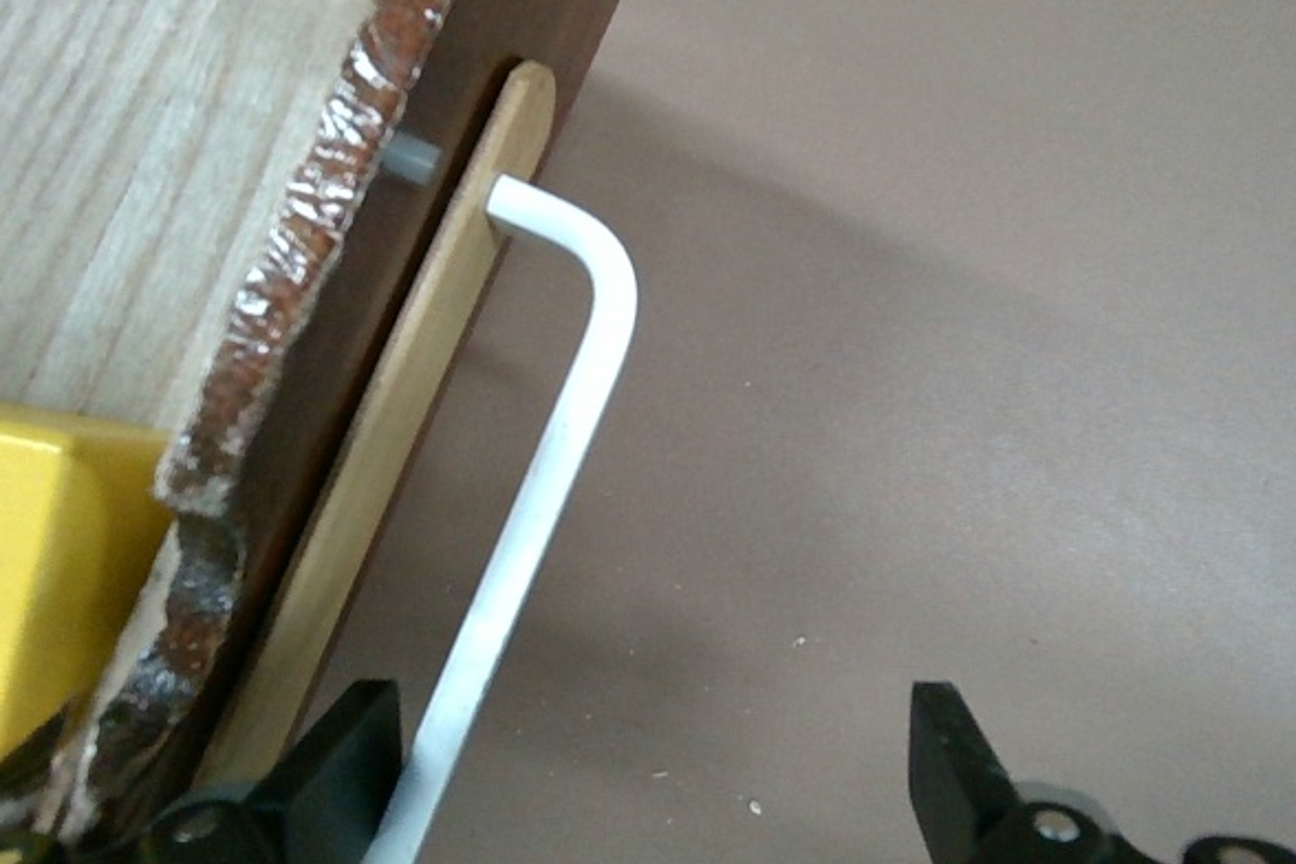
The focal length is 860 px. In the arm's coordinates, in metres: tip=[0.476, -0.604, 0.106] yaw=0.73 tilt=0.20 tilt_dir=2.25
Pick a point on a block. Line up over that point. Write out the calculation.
Block: pixel (56, 571)
Going straight down, the gripper lands at: (678, 635)
Error right in the picture ≈ -0.081 m
Error up in the picture ≈ 0.035 m
Picture right, in the arm's axes = (cos(yaw), sin(yaw)) = (cos(0.73), sin(0.73)) = (0.745, 0.667)
Picture up, in the arm's axes = (-sin(yaw), cos(yaw)) = (-0.667, 0.745)
Move = error right × picture right + error up × picture up = -0.081 × (0.745, 0.667) + 0.035 × (-0.667, 0.745) = (-0.084, -0.028) m
Target = tip + move = (0.476, -0.604) + (-0.084, -0.028) = (0.392, -0.632) m
Length of the move = √((-0.084)² + (-0.028)²) = 0.089 m
Lined up before the move (within 0.02 m)? 0.089 ≥ 0.02, so no
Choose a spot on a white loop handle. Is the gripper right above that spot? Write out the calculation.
White loop handle: pixel (552, 437)
Going straight down, the gripper lands at: (678, 635)
Error right in the picture ≈ -0.014 m
Error up in the picture ≈ 0.054 m
Picture right, in the arm's axes = (cos(yaw), sin(yaw)) = (cos(0.73), sin(0.73)) = (0.745, 0.667)
Picture up, in the arm's axes = (-sin(yaw), cos(yaw)) = (-0.667, 0.745)
Move = error right × picture right + error up × picture up = -0.014 × (0.745, 0.667) + 0.054 × (-0.667, 0.745) = (-0.046, 0.031) m
Target = tip + move = (0.476, -0.604) + (-0.046, 0.031) = (0.430, -0.573) m
Length of the move = √((-0.046)² + 0.031²) = 0.055 m
Lined up (within 0.02 m)? 0.055 ≥ 0.02, so no
